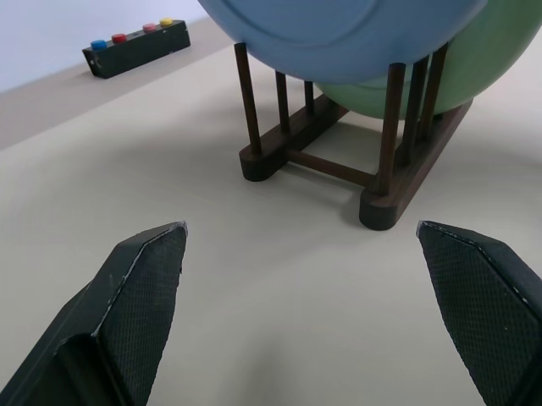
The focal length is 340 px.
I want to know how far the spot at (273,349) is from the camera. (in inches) 5.9
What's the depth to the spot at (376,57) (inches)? 6.9
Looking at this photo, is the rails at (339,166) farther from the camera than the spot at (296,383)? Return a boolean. true
